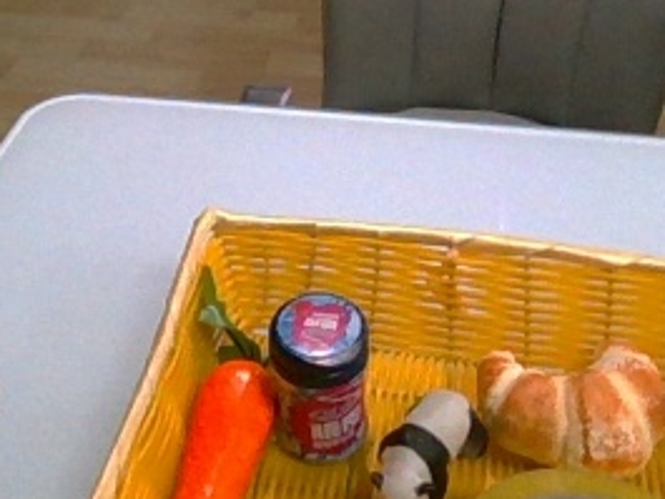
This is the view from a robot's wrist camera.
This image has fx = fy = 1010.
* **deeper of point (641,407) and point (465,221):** point (465,221)
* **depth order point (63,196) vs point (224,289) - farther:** point (63,196)
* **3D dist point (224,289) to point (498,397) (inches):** 6
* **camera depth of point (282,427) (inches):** 20
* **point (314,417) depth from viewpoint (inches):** 19
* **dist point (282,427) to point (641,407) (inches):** 7
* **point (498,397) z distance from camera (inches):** 20
